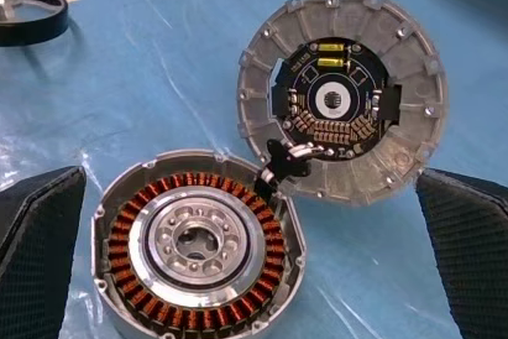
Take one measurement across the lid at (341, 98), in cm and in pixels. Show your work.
Physical size: about 9.0 cm
Edges: (237, 98), (446, 98)
Size in the image = 446 - 237 = 209 px
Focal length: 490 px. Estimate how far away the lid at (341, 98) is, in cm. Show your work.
Distance = focal length * physical size / size in the image = 490 * 9.0 / 209 = 21.1 cm
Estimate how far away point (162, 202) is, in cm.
22.4
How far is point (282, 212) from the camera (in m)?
0.227
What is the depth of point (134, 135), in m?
0.278
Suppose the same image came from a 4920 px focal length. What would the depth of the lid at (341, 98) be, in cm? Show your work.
Distance = focal length * physical size / size in the image = 4920 * 9.0 / 209 = 211.9 cm
